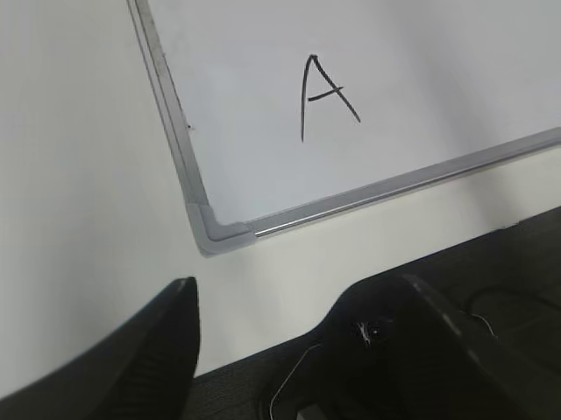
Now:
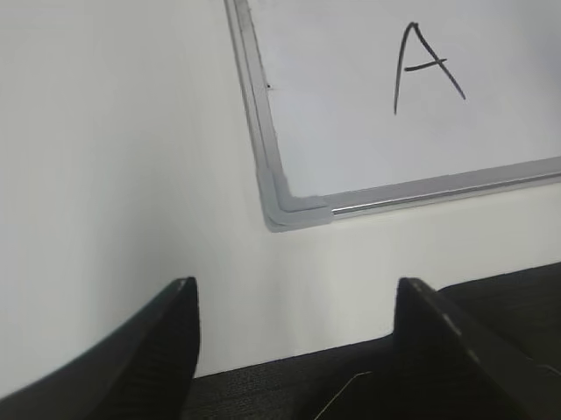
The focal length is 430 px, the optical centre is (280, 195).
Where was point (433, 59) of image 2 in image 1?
[331, 88]
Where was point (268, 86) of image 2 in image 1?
[189, 126]
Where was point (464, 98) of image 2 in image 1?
[359, 121]
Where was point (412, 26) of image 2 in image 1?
[312, 59]
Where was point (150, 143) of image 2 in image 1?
[85, 190]
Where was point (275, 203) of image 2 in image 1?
[205, 233]
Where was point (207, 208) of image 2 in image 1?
[144, 244]
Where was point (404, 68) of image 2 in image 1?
[307, 99]
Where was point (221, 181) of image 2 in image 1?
[155, 218]
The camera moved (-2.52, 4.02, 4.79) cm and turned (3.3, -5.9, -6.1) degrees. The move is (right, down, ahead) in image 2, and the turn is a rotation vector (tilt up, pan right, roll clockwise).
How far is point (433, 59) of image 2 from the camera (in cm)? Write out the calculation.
Match in image 1: (331, 88)
Lens distortion: small
Without the rotation = (331, 88) rotated by (-3.3, 5.9, 6.1) degrees = (386, 121)
Disparity in y = 121 - 59 = 62 px
Pixels from centre = 121 - 195 = -74 px
Depth = (focal length * move down - pixels from centre * move ahead) / disparity = (430 * 4.02 - (-74) * 4.79) / 62 = (1728.6 - (-354.46)) / 62 = 2083.06 / 62 = 33.6 cm
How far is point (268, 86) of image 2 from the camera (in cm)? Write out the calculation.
Match in image 1: (189, 126)
Lens distortion: small
Without the rotation = (189, 126) rotated by (-3.3, 5.9, 6.1) degrees = (241, 145)
Disparity in y = 145 - 86 = 59 px
Pixels from centre = 145 - 195 = -50 px
Depth = (focal length * move down - pixels from centre * move ahead) / disparity = (430 * 4.02 - (-50) * 4.79) / 59 = (1728.6 - (-239.5)) / 59 = 1968.1 / 59 = 33.4 cm
